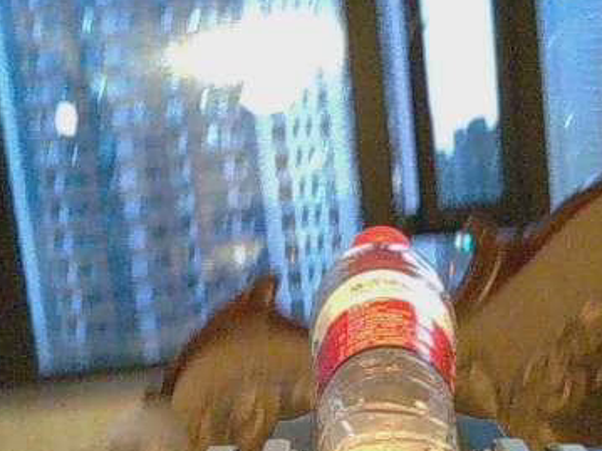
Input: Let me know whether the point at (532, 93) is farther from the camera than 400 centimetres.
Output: No
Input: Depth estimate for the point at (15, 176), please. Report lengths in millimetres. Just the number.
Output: 2120
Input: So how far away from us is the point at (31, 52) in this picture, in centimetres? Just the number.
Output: 212.9
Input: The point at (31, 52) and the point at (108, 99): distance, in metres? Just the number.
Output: 0.266
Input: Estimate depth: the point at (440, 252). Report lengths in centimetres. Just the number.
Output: 211.3
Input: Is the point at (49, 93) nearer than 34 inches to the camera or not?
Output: No
